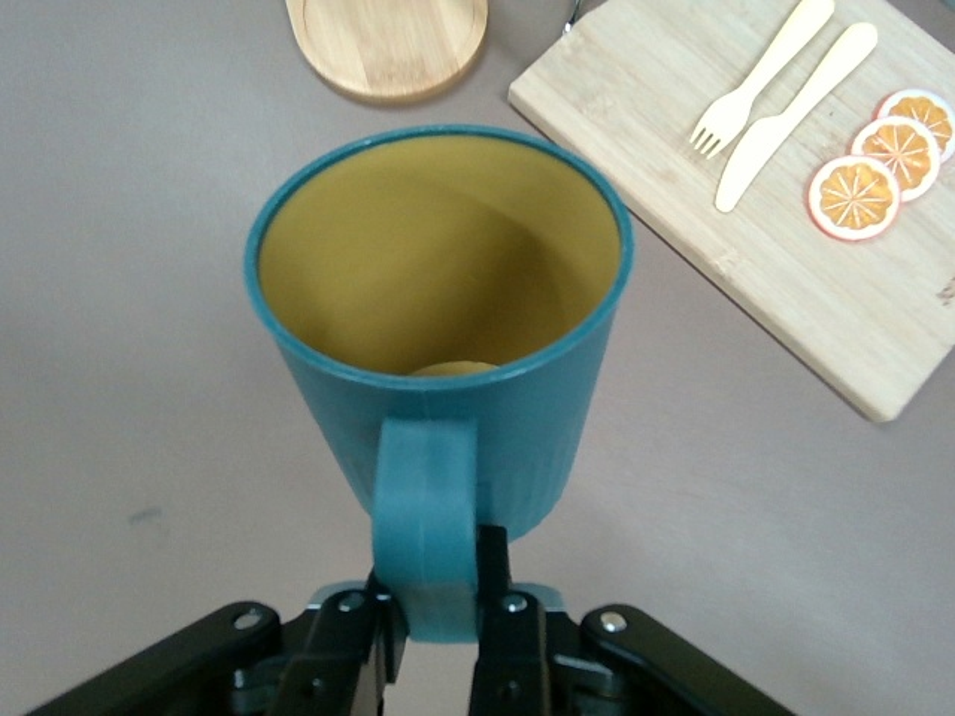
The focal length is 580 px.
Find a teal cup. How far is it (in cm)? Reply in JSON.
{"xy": [439, 269], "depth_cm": 17.2}
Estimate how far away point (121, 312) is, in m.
0.371
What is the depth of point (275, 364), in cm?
36.9
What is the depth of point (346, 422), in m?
0.118
